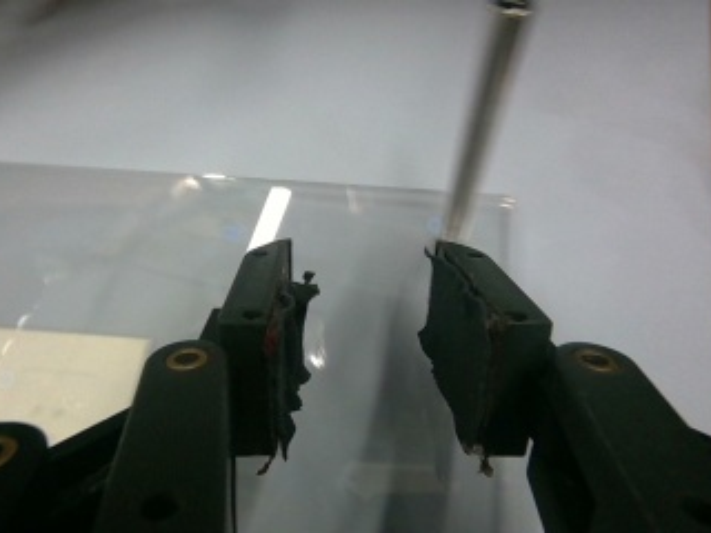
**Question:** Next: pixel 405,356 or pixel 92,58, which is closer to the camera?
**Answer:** pixel 405,356

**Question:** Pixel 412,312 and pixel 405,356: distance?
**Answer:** about 1.2 centimeters

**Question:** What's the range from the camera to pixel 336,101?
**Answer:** about 16.4 centimeters

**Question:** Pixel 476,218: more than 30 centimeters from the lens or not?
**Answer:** no

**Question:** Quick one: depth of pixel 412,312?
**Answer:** about 12.7 centimeters

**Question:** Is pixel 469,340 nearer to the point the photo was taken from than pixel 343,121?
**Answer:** yes

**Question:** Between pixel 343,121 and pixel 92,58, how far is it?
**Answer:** about 11.2 centimeters

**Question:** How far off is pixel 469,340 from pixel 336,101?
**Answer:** about 11.0 centimeters

